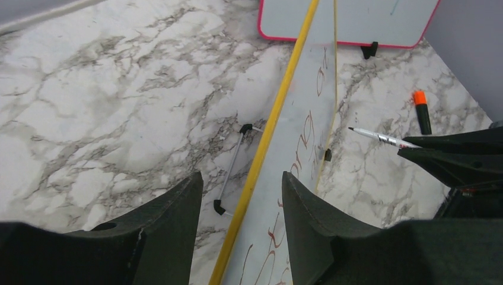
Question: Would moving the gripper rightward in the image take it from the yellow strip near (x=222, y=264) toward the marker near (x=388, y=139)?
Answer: Yes

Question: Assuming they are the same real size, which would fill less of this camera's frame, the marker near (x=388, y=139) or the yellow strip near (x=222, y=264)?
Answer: The marker

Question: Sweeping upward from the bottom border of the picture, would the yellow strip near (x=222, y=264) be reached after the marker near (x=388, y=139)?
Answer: No

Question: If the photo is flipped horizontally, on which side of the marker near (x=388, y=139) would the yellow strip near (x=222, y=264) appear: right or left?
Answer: Right

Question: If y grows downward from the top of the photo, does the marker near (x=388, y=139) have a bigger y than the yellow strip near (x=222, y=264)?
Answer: No

